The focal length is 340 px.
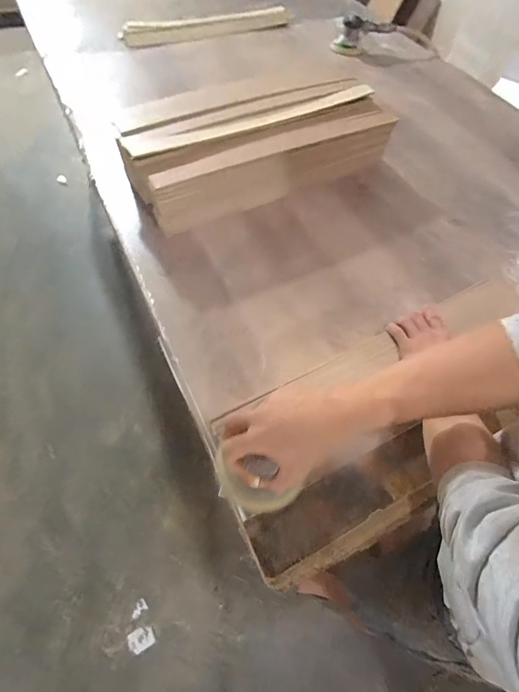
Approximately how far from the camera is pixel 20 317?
1613 millimetres

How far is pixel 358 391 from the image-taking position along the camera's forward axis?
0.350m

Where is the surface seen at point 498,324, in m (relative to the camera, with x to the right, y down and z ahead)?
(0.213, -0.019, 0.302)

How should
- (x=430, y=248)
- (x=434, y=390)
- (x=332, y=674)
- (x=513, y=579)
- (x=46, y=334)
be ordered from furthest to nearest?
(x=46, y=334)
(x=332, y=674)
(x=430, y=248)
(x=434, y=390)
(x=513, y=579)

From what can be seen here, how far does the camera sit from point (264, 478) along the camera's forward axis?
1.259 feet

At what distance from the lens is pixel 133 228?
2.397ft

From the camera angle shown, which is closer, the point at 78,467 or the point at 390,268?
the point at 390,268

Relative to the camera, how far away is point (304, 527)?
458mm

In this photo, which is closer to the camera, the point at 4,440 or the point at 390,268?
the point at 390,268

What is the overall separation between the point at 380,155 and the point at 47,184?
74.51 inches

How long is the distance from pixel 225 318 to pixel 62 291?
4.596ft

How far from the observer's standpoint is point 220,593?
1155 mm

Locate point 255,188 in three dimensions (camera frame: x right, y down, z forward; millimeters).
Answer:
(-7, -331, 744)

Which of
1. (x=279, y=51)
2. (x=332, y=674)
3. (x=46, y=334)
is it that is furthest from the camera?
(x=46, y=334)

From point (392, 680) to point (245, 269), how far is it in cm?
132.5

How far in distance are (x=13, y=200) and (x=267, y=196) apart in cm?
169.6

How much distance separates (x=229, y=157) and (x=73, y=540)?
135.6cm

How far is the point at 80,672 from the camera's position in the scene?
1.025m

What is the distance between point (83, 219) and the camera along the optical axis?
1.981 meters

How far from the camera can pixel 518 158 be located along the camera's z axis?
890mm

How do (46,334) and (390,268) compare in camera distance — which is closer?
(390,268)

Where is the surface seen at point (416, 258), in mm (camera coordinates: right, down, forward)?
(336, -185, 732)

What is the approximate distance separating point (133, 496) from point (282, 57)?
5.393ft
